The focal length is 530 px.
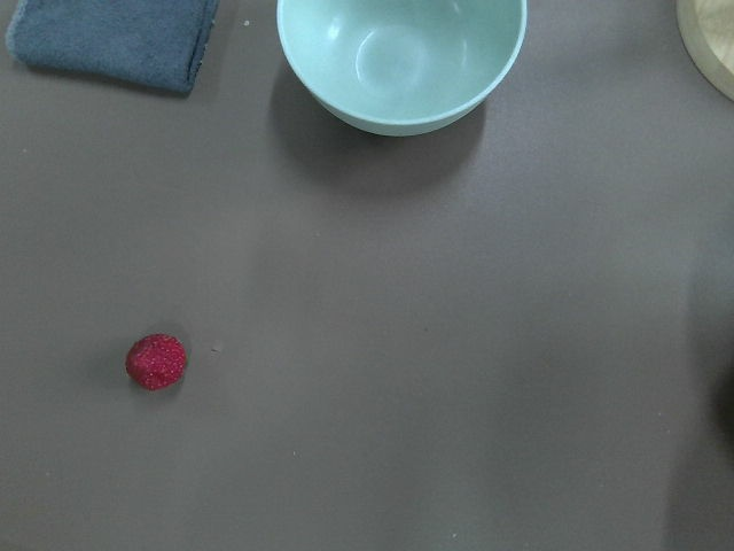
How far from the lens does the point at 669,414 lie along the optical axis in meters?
0.301

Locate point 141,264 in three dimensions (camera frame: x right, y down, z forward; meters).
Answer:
(-0.139, -0.006, 0.326)

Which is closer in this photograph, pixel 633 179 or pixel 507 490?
pixel 507 490

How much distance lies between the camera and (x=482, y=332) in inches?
12.29

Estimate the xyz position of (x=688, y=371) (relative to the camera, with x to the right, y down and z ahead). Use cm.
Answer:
(18.4, 5.6, 30.5)

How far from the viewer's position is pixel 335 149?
0.334 meters

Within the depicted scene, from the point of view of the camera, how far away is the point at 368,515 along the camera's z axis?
298 millimetres

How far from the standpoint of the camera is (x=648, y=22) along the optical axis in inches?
13.40

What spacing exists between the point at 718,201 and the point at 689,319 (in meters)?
0.075

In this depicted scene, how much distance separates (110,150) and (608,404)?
0.340 metres

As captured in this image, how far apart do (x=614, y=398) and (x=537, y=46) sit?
0.731 ft

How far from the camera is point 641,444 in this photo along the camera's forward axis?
29.9 centimetres

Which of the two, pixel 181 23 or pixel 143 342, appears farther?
pixel 181 23

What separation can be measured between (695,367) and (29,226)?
411 millimetres

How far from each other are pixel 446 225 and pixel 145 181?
0.191 m

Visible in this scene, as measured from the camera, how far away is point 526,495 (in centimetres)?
29.7

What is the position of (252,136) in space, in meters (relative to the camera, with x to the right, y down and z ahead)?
(-0.073, -0.087, 0.337)

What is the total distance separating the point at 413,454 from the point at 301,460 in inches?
2.54

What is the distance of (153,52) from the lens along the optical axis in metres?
0.335

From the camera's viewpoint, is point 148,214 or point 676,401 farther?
point 148,214

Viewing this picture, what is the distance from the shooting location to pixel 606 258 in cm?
31.7
